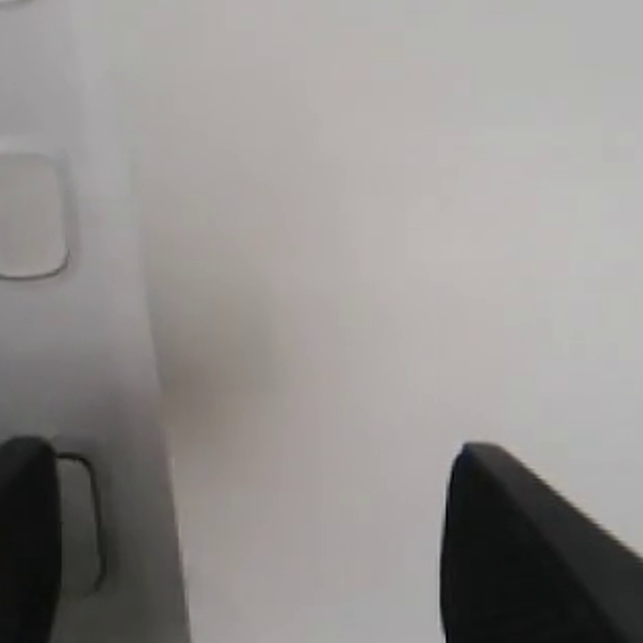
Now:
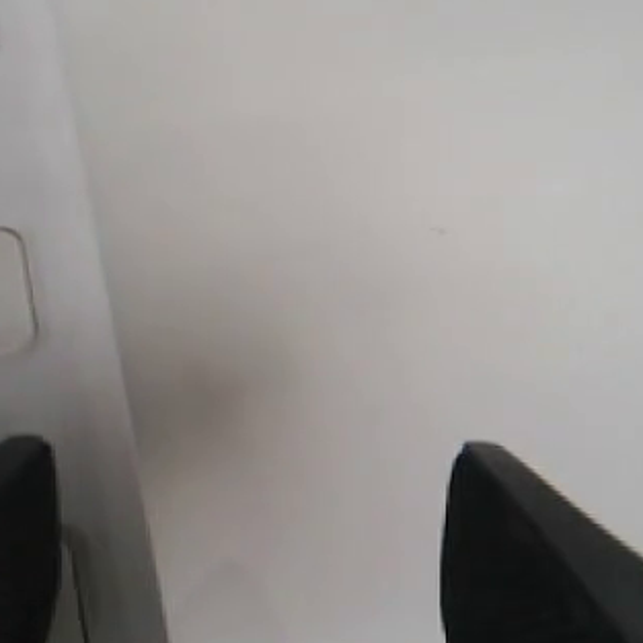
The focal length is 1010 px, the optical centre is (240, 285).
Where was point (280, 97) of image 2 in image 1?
[363, 318]
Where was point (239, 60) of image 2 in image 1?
[324, 277]
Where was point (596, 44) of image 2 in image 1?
out of view
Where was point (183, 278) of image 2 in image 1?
[261, 508]
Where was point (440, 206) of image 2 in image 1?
[520, 441]
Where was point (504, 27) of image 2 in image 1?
[584, 256]
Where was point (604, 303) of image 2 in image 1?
out of view
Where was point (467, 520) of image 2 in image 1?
on the gripper
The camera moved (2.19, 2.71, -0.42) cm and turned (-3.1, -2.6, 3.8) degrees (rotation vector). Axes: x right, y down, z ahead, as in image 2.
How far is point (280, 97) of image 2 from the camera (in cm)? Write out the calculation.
Match in image 1: (363, 318)
Lens distortion: small
Without the rotation = (363, 318) rotated by (3.1, 2.6, -3.8) degrees = (410, 254)
Disparity in y = 254 − 97 = 157 px
Pixels from centre = 254 − 285 = -31 px
Depth = (focal length × move down − pixels from centre × move ahead) / disparity = (1010 × 2.71 − (-31) × (-0.42)) / 157 = (2737.1 − 13.02) / 157 = 2724.08 / 157 = 17.4 cm
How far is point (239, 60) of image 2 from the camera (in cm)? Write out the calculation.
Match in image 1: (324, 277)
Lens distortion: small
Without the rotation = (324, 277) rotated by (3.1, 2.6, -3.8) degrees = (368, 215)
Disparity in y = 215 − 60 = 155 px
Pixels from centre = 215 − 285 = -70 px
Depth = (focal length × move down − pixels from centre × move ahead) / disparity = (1010 × 2.71 − (-70) × (-0.42)) / 155 = (2737.1 − 29.4) / 155 = 2707.7 / 155 = 17.5 cm
